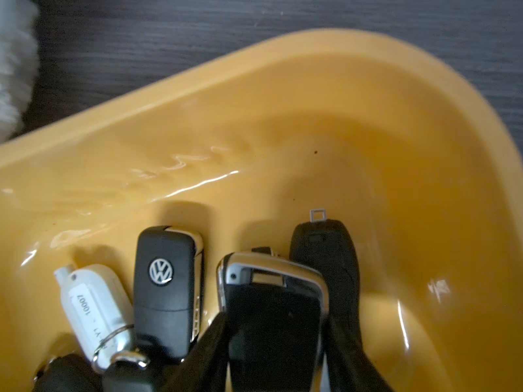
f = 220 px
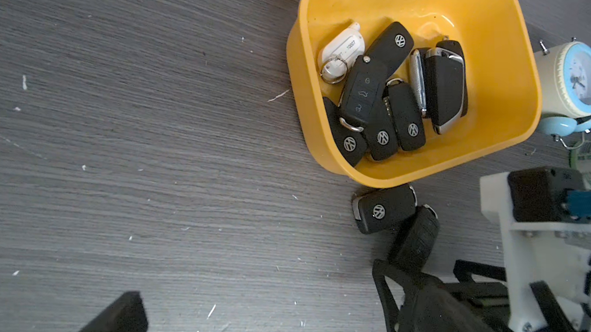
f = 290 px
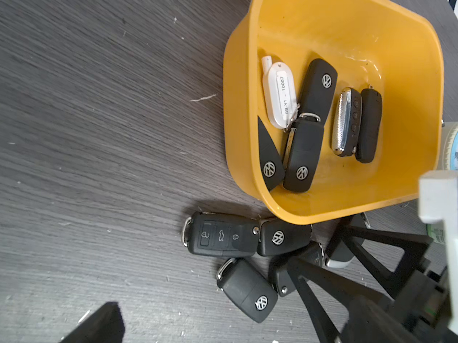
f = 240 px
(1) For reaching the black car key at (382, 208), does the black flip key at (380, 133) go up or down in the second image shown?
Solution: down
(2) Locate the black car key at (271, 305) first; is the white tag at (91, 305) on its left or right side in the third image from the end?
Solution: left
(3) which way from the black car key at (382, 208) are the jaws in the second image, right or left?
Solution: left
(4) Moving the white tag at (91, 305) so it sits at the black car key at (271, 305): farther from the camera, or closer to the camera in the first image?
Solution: closer
